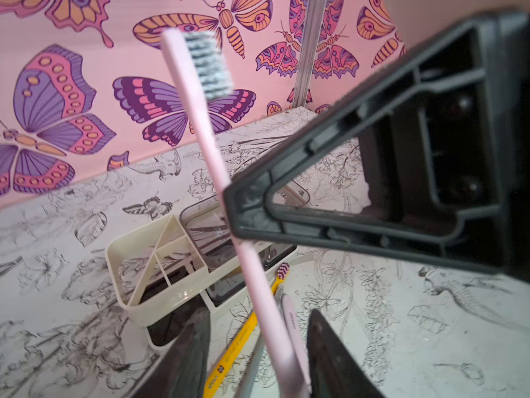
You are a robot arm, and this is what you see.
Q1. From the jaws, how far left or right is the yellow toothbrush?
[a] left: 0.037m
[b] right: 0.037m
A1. [a]

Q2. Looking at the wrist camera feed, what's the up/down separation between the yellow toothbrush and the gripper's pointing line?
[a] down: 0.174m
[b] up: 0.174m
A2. [a]

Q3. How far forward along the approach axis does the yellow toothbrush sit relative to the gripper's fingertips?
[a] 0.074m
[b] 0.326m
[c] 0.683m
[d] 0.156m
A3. [a]

